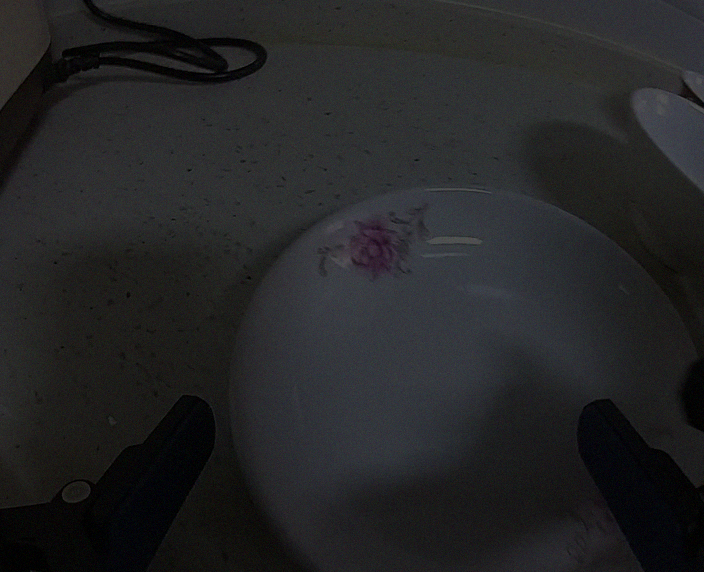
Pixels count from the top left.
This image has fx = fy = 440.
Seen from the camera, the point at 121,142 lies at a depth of 20.5 cm.
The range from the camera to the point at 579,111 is 26.5 cm.
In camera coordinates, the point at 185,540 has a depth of 10.5 cm.
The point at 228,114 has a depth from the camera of 22.2 cm.
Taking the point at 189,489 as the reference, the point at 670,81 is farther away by 18.7 cm.
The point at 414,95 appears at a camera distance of 24.7 cm.
